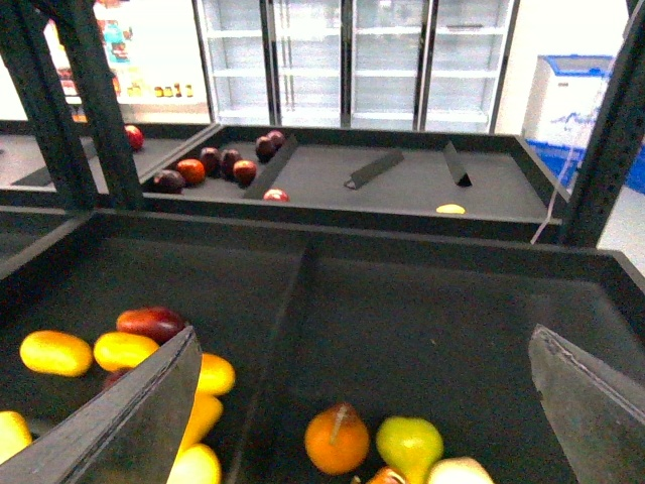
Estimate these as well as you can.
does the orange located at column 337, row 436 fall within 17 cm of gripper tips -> no
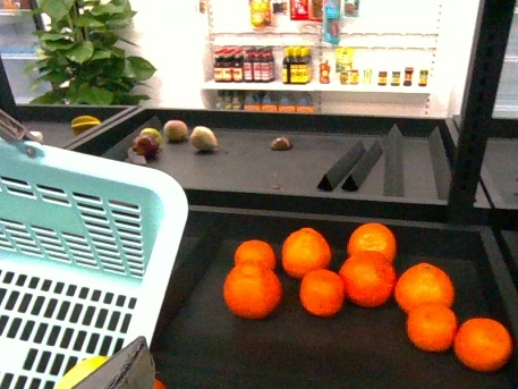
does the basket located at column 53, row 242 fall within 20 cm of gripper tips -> no
